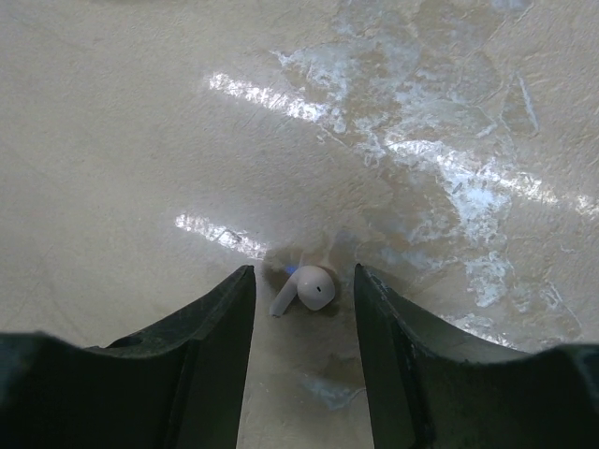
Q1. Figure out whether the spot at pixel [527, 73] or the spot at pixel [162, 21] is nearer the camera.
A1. The spot at pixel [527, 73].

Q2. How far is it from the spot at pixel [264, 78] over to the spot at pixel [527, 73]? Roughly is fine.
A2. 99 millimetres.

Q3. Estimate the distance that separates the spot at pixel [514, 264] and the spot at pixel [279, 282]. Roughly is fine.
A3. 94 millimetres.

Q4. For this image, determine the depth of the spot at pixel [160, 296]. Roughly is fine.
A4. 173 millimetres.

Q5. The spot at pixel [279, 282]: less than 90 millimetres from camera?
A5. No.

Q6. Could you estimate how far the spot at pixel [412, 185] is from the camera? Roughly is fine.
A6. 144 millimetres.

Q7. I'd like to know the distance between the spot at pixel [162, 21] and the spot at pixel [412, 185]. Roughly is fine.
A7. 127 millimetres.

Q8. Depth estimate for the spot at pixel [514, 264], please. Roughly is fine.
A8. 139 millimetres.

